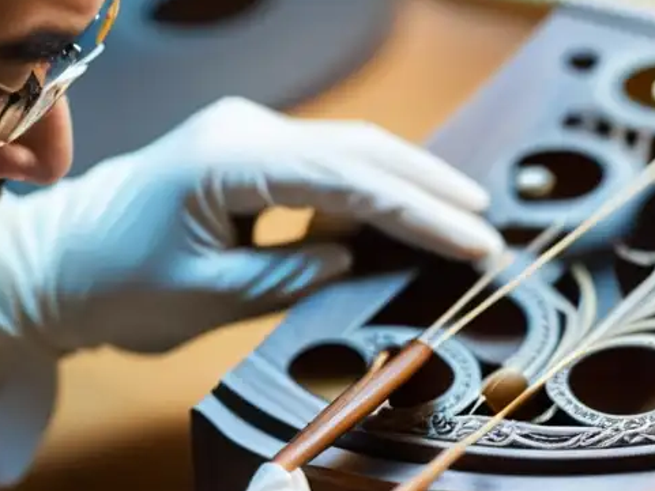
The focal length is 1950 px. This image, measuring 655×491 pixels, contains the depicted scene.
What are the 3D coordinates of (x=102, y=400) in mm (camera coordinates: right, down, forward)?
(-139, 96, 1214)

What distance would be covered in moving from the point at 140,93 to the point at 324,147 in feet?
1.77

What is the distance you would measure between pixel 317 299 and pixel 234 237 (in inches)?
3.8

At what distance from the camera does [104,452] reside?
1.16m

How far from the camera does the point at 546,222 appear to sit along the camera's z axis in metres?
1.05

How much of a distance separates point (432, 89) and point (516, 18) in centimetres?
12

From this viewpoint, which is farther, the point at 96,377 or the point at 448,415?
the point at 96,377

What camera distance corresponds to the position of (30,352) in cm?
112

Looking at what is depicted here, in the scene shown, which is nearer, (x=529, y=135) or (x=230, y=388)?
(x=230, y=388)

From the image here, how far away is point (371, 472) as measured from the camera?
2.89 feet

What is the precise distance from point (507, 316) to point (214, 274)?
6.3 inches

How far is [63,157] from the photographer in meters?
0.95

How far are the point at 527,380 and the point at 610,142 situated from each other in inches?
9.5

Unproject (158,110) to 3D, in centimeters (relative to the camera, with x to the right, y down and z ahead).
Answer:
(-13, -11, 155)

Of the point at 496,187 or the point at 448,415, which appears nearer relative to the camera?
the point at 448,415

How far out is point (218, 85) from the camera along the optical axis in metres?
1.57

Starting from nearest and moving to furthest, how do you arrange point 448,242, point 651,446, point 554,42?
point 651,446 → point 448,242 → point 554,42

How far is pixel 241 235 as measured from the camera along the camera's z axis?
110 cm

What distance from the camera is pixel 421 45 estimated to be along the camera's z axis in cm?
164

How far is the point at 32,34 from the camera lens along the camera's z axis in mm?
839

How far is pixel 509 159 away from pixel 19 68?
0.35m

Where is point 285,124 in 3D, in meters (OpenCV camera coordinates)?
(-0.02, -0.07, 1.10)

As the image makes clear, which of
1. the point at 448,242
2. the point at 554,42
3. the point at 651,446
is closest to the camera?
the point at 651,446
